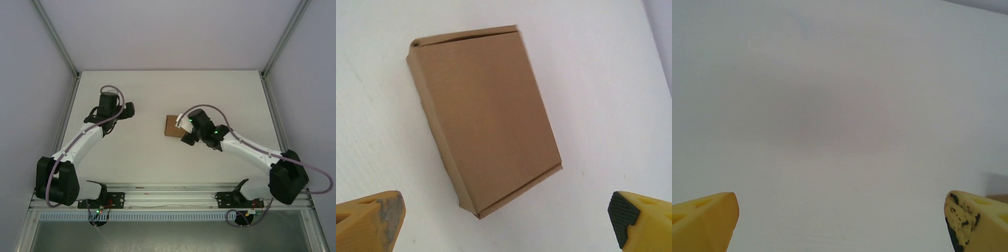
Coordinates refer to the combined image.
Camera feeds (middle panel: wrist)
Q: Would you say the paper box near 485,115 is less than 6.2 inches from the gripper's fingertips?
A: yep
